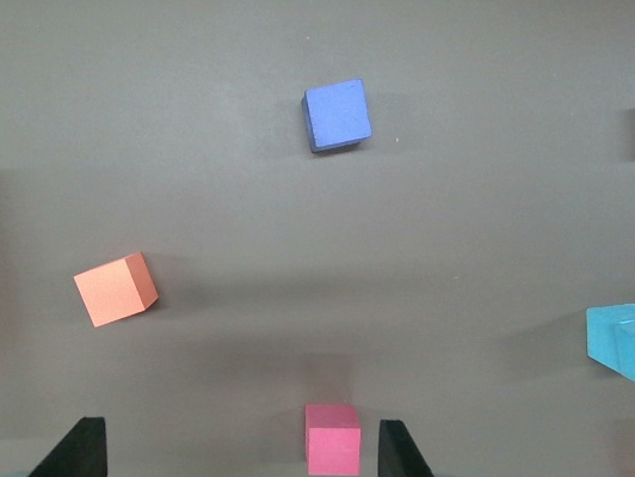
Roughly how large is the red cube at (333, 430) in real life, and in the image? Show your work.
Physical span ≈ 7.9 cm
Edges: (333, 404), (333, 475)
Apparent span = 475 - 404 = 71 px
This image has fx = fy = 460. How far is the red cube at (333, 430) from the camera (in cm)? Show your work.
Depth = focal length * physical span / apparent span = 460 * 7.9 / 71 = 51.2 cm
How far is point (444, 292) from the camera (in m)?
0.558
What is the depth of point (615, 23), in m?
0.513
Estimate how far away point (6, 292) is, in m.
0.555
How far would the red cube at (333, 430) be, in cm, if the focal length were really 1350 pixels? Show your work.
Depth = focal length * physical span / apparent span = 1350 * 7.9 / 71 = 150.2 cm
